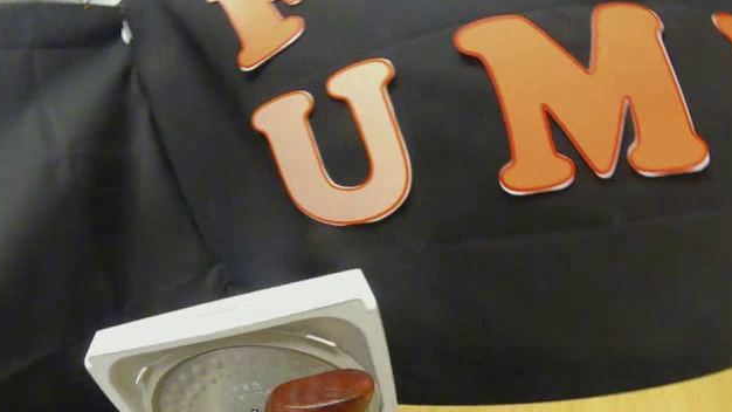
Depth of the surface at (60, 115) from the viewer? Tell me briefly. -> From the lens, the surface at (60, 115) is about 0.616 m away.
Depth of the surface at (570, 184) from the viewer? Tell me briefly. -> From the lens, the surface at (570, 184) is about 0.539 m away.
Depth of the surface at (130, 180) from the viewer? Tell me briefly. -> From the lens, the surface at (130, 180) is about 0.740 m away.
